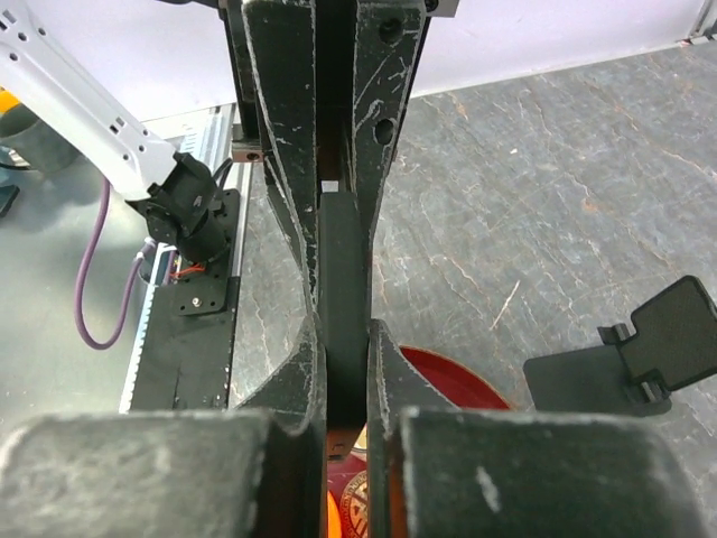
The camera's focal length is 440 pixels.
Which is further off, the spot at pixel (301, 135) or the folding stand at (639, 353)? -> The folding stand at (639, 353).
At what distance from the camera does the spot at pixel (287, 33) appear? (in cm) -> 13.1 cm.
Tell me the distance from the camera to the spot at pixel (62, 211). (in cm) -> 69.9 cm.
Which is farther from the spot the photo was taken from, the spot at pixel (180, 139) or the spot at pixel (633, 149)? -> The spot at pixel (180, 139).
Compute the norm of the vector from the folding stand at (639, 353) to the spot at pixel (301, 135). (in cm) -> 34.5 cm.
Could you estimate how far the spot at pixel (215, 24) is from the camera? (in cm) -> 65.1 cm.
